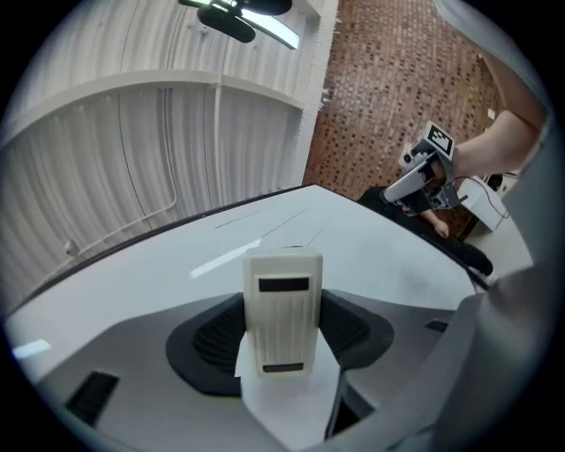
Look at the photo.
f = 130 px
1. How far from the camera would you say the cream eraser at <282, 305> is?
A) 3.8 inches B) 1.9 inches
A
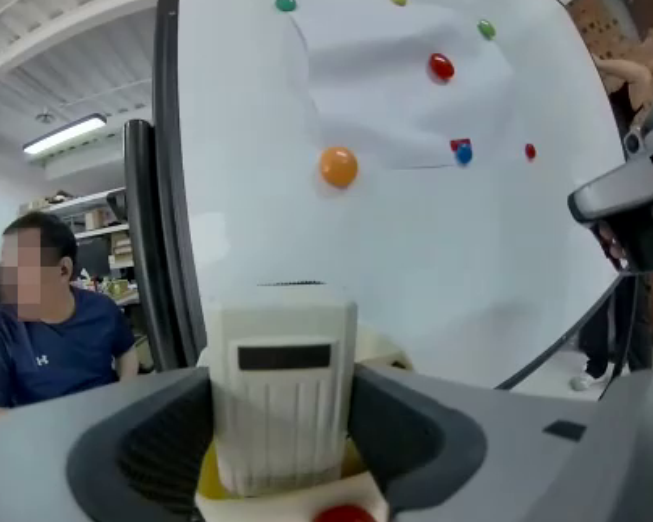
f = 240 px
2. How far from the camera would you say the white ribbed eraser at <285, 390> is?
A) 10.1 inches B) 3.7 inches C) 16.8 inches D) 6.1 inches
B
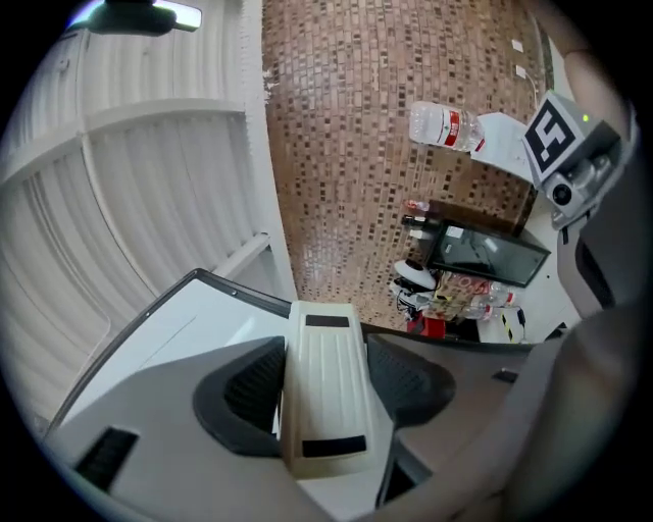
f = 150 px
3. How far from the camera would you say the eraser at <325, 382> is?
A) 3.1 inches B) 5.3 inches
A
